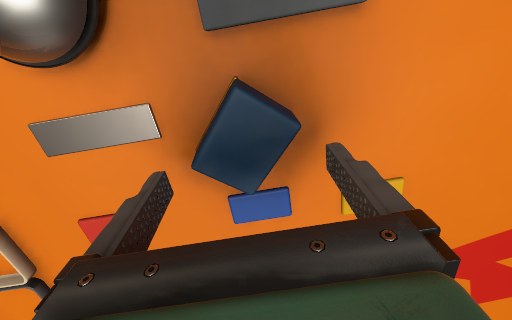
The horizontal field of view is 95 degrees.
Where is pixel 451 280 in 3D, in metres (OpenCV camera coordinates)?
(0.045, 0.028, 0.054)

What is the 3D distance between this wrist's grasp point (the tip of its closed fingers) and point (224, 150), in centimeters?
2.1

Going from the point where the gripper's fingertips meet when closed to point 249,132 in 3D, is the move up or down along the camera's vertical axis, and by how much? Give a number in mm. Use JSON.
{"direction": "up", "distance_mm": 26}

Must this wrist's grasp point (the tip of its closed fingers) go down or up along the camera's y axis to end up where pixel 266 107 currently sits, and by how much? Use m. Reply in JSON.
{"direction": "up", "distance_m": 0.042}

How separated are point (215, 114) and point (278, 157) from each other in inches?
2.35

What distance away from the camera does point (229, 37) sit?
0.165 meters

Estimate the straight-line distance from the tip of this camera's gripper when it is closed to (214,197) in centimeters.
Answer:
7.6

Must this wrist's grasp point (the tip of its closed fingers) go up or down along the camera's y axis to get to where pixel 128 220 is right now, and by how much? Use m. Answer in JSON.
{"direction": "down", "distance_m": 0.024}

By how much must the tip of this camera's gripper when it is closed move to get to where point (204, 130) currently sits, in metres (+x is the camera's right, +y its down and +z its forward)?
(-0.036, -0.031, 0.030)

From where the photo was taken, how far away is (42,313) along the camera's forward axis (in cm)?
6.4

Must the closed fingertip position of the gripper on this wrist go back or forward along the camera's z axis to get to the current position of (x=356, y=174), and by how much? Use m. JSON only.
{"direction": "back", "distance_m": 0.044}

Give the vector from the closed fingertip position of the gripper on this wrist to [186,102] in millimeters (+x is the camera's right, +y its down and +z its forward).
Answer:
(-48, -52, 19)

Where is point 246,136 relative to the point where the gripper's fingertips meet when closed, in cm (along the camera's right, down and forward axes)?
(0.0, -2.3, -0.1)

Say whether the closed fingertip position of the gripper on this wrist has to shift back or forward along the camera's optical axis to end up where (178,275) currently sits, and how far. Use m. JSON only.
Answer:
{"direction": "back", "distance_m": 0.097}

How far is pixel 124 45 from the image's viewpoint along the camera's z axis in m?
0.164

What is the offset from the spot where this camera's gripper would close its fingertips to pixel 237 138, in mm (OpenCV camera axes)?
(-6, -22, -1)

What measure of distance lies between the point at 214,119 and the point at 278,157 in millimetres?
54

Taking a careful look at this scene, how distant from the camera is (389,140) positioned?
20.6cm

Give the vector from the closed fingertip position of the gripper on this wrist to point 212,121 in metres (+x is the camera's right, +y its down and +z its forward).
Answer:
(-0.027, -0.036, 0.013)

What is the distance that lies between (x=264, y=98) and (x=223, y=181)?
0.069m
